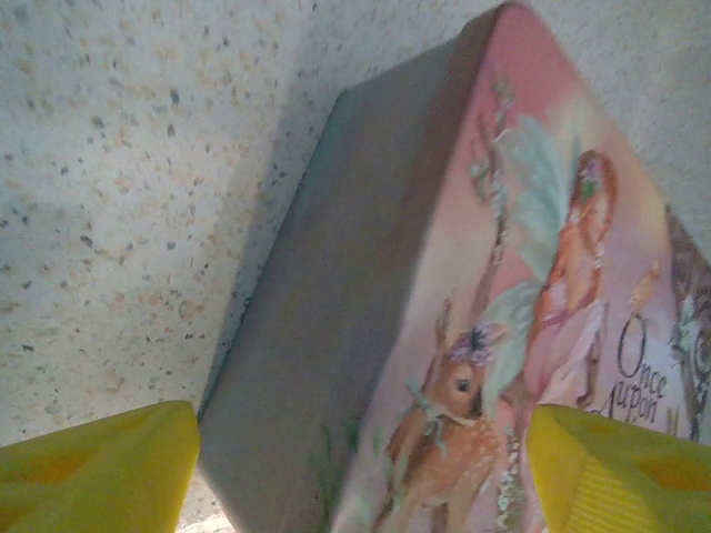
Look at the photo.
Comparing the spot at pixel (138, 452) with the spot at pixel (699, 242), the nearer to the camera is the spot at pixel (138, 452).
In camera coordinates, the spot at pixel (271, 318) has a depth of 15.1 centimetres.
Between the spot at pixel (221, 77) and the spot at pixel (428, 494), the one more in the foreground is the spot at pixel (428, 494).
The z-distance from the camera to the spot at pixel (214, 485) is 13.5 centimetres.
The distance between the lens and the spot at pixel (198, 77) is 15.4 centimetres.
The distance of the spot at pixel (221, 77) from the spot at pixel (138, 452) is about 13.5 centimetres.
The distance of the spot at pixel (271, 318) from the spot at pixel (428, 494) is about 7.5 centimetres.
